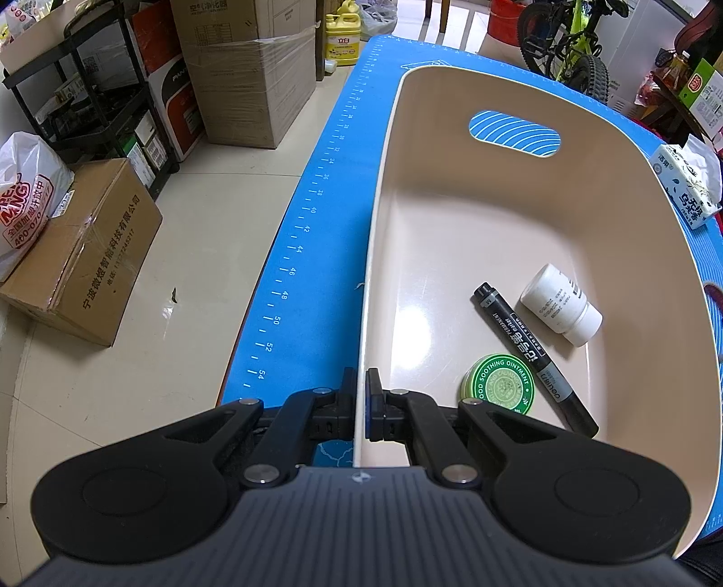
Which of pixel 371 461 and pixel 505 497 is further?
pixel 371 461

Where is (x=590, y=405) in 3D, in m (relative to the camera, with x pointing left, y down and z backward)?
(-0.175, 0.084, -0.206)

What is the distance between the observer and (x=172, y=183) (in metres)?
0.861

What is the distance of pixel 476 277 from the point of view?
250 millimetres

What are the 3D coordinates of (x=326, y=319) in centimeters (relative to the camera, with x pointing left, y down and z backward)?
(2.4, 1.6, -22.6)

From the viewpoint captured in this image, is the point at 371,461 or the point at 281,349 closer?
the point at 371,461

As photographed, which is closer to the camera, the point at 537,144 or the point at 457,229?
the point at 457,229

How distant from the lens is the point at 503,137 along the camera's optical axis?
333mm

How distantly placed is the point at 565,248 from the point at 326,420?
275 millimetres

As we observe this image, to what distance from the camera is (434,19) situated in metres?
1.549

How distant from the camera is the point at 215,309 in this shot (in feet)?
2.349

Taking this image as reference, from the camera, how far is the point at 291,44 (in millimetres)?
723

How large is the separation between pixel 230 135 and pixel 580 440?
3.577ft

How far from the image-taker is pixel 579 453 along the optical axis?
56mm

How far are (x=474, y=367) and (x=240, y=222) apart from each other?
0.757 metres

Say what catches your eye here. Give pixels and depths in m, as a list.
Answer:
- mat (326, 203): 0.268 m

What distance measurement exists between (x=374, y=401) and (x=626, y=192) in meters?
0.252

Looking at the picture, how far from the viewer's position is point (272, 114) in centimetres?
82.5
